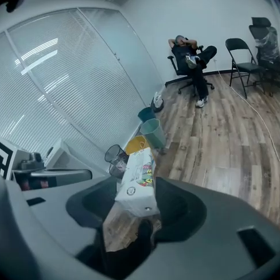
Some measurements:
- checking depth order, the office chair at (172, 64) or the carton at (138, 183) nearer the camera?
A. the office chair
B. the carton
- B
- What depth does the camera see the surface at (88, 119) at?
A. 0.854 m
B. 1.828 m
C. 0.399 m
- A
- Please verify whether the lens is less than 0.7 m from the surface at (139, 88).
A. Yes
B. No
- B
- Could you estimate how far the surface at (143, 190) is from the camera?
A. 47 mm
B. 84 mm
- B
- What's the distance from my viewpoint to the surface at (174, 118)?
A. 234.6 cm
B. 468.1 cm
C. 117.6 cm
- C
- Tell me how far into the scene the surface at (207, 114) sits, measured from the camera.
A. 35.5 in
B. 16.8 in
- A
